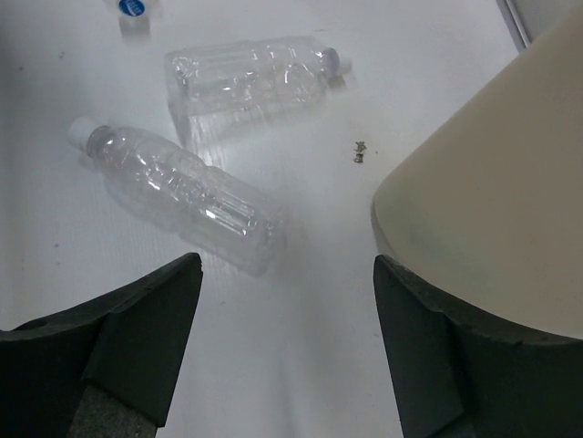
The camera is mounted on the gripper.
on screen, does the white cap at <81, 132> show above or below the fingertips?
In the image, the white cap at <81, 132> is above the fingertips.
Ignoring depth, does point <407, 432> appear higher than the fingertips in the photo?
No.
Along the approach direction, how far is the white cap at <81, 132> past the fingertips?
The along-axis distance from the fingertips to the white cap at <81, 132> works out to 0.207 metres.
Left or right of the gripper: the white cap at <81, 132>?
To center on the white cap at <81, 132>, the arm must translate left.
